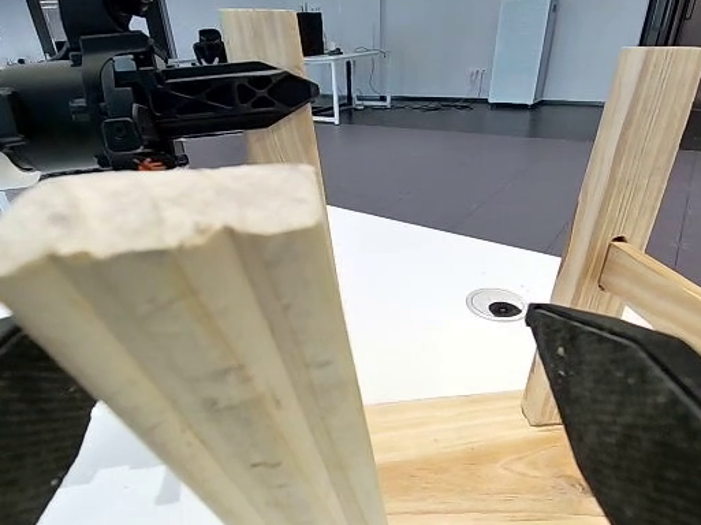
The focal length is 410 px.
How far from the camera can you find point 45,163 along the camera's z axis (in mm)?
192

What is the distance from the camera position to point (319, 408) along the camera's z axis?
0.232 ft

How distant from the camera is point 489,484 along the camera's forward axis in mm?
223

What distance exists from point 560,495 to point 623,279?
117mm

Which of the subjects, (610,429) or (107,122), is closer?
(610,429)

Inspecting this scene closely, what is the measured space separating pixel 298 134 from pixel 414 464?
19.0 centimetres

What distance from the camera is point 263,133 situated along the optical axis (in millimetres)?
196

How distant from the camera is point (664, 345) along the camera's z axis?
0.069m

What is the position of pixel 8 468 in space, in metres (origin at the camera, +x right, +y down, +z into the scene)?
(-0.052, 0.031, 0.059)

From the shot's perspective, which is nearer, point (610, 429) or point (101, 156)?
point (610, 429)

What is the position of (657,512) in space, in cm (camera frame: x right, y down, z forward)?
(4.6, 3.7, 6.2)

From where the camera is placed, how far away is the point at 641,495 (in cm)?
6.6

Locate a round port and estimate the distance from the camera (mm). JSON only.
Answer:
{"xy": [498, 305], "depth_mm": 431}

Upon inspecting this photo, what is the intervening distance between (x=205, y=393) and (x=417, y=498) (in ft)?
0.651

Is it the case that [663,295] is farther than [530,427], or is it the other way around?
[530,427]

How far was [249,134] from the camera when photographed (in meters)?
0.196

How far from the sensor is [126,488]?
0.845 feet

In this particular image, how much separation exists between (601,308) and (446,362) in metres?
0.164
